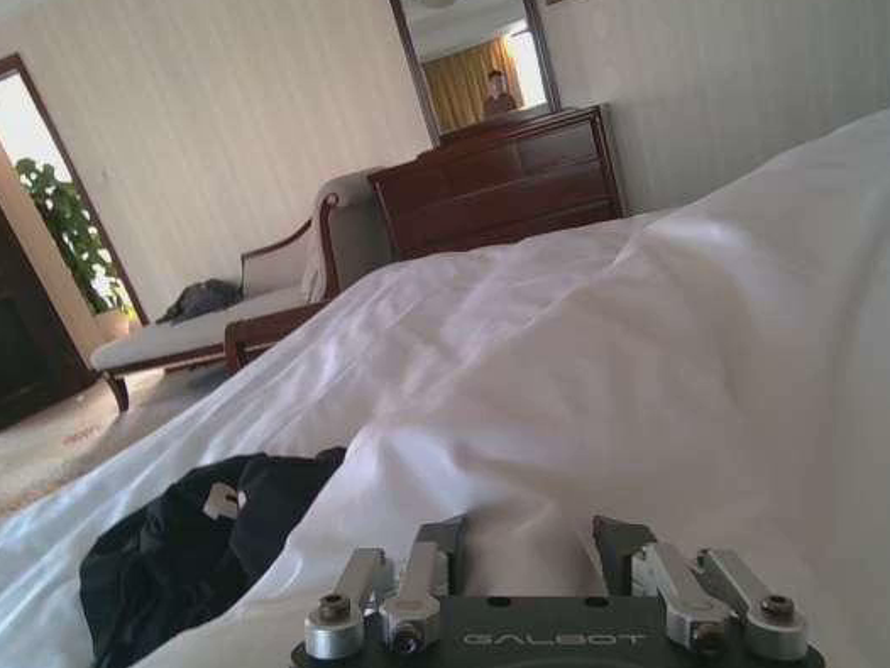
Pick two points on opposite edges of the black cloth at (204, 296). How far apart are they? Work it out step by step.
Real size ≈ 43.9 cm
Endpoints: (168, 308), (237, 287)
Size in pixels = √((237 - 168)² + (308 - 287)²) = 72 px
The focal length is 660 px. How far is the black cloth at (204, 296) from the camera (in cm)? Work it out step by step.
Depth = focal length · real size / size in pixels = 660 · 43.9 / 72 = 402.4 cm
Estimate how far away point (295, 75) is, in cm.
356.7
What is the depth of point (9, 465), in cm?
347.3
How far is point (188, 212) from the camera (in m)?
4.046
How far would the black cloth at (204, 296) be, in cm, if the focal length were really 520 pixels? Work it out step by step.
Depth = focal length · real size / size in pixels = 520 · 43.9 / 72 = 317.1 cm
